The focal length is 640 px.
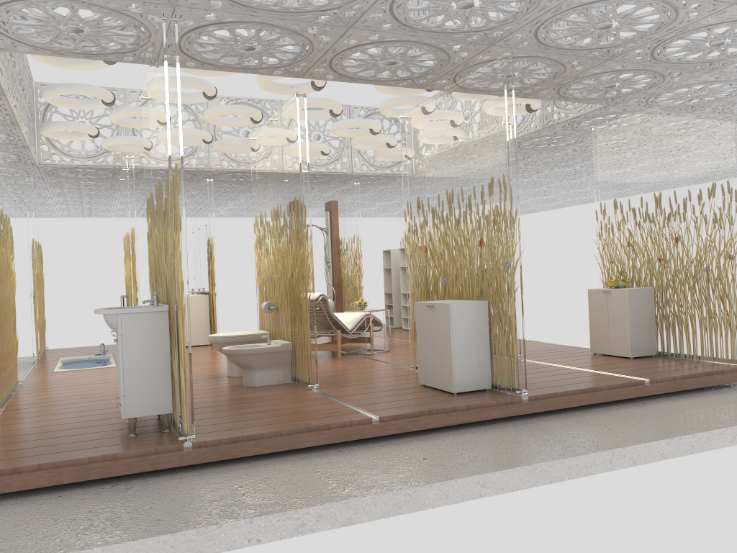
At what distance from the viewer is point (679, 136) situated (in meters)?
6.39

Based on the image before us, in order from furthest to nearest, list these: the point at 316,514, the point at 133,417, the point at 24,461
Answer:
the point at 133,417 → the point at 24,461 → the point at 316,514

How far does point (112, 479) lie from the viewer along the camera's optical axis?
3748 millimetres

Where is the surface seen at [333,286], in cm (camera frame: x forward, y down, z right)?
(1172, 18, -64)

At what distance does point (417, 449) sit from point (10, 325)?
4.13 meters

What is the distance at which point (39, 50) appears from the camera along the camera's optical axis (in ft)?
16.0

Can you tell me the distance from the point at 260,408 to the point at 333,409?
58cm

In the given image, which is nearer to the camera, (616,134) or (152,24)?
(152,24)

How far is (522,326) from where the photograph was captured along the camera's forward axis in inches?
193

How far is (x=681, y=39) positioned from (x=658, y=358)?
314 centimetres

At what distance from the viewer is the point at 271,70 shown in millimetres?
5557

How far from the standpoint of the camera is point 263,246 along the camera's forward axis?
22.4 feet

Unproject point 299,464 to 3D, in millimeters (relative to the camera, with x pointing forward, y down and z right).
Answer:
(3907, 1148, -421)

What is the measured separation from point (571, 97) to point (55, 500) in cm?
602

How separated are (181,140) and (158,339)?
1.29m

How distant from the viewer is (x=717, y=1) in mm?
4499

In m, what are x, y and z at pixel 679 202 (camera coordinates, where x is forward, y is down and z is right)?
(6.43, -0.74, 3.13)

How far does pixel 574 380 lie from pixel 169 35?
4146 millimetres

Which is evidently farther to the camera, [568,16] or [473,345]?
[473,345]

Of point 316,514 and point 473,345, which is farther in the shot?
point 473,345

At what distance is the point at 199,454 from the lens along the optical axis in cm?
385

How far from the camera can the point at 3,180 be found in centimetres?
586

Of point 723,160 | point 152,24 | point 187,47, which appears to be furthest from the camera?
point 723,160
